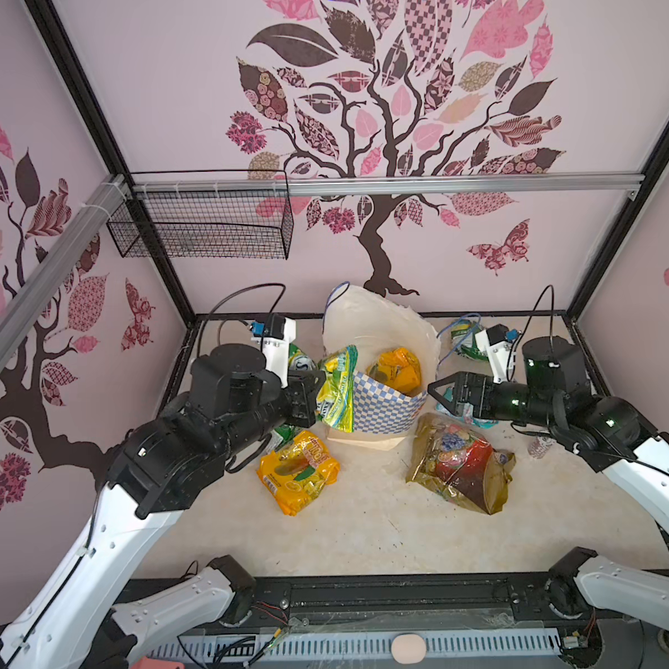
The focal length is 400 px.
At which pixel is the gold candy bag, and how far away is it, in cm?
(449, 456), 87.7 cm
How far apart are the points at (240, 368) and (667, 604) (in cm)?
58.8
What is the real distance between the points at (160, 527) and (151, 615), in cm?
20.9
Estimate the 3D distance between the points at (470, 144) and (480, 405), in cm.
62.4
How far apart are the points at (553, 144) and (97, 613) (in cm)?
109.8
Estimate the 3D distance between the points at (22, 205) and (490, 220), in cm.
98.2
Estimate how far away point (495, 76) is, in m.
0.79
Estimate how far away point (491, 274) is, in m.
1.19
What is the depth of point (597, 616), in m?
0.73
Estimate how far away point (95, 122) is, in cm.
81.0
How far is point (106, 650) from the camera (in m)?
0.43
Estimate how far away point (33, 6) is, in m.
0.67
